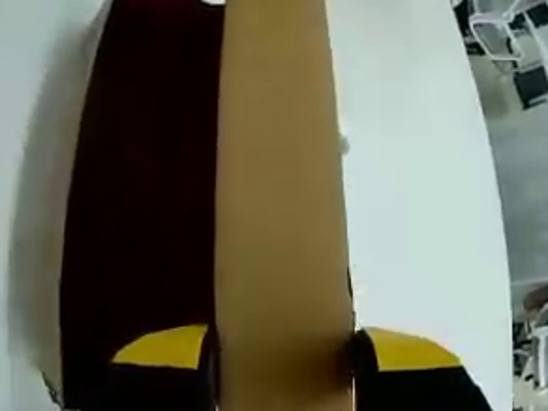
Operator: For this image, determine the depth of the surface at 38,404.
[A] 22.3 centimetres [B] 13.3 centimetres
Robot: A
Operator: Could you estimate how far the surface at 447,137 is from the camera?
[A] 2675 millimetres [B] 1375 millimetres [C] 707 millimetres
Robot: C
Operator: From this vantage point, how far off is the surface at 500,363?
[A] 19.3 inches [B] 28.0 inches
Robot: B
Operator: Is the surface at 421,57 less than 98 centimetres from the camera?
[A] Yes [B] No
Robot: A
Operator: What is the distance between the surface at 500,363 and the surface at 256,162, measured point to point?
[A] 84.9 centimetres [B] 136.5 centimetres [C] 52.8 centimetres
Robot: A
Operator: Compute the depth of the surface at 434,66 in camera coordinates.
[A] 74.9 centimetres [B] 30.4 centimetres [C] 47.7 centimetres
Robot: A
